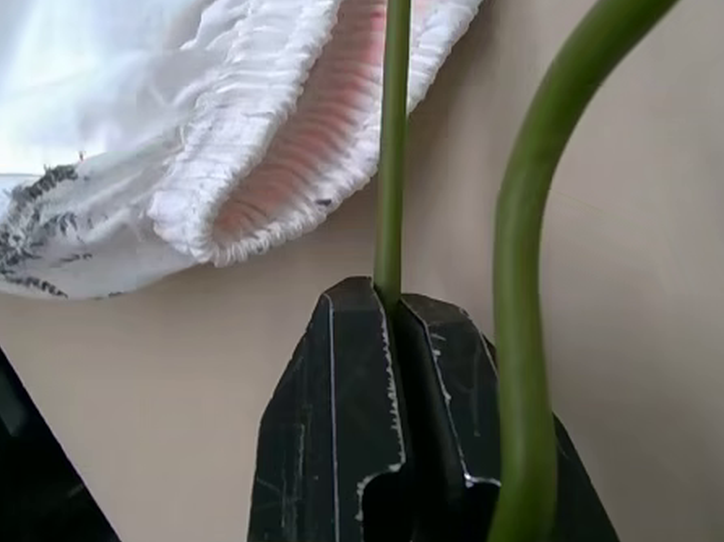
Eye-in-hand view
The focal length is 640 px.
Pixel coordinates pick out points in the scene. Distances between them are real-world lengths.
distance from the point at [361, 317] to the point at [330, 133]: 5.5 cm
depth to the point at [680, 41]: 10.9 cm
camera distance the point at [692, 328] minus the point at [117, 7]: -5.9 cm
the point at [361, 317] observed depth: 7.3 cm
